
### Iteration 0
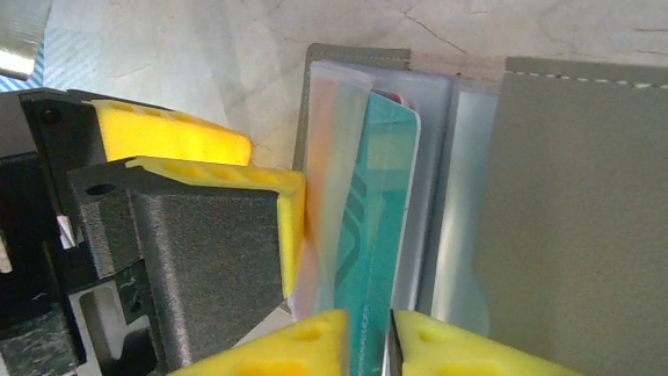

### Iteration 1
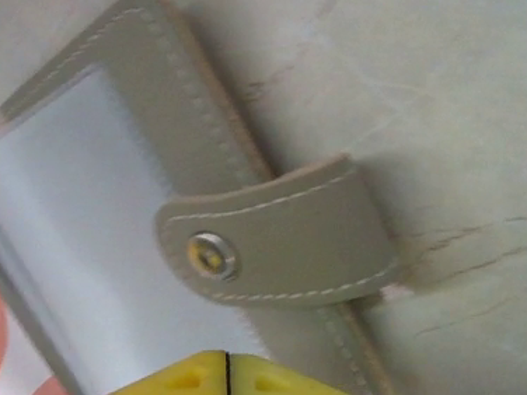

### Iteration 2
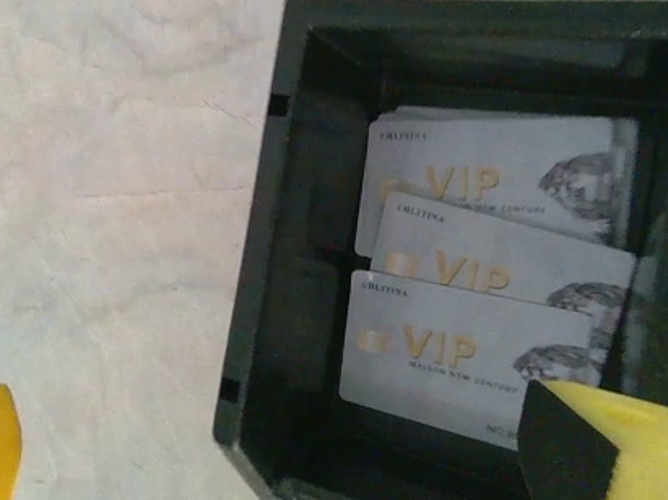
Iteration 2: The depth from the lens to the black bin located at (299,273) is 21.5 cm.
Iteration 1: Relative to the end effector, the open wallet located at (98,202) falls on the left.
